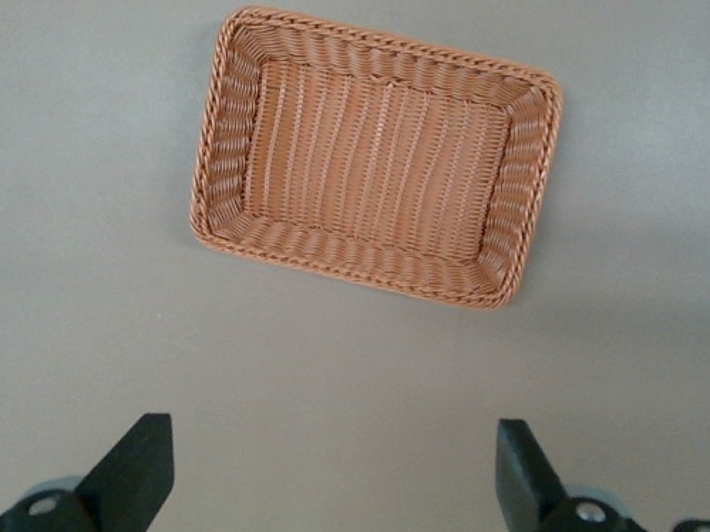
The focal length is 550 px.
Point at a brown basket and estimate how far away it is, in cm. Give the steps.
Position in the image: (370, 157)
Opposite edges: (205, 119), (541, 197)
Apparent size = sqrt((541 - 205)^2 + (197 - 119)^2) = 345 px
True size: about 34.4 cm
Depth = focal length * true size / apparent size = 550 * 34.4 / 345 = 54.8 cm
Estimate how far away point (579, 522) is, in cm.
10.3
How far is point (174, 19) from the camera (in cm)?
59.2
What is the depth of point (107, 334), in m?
0.647
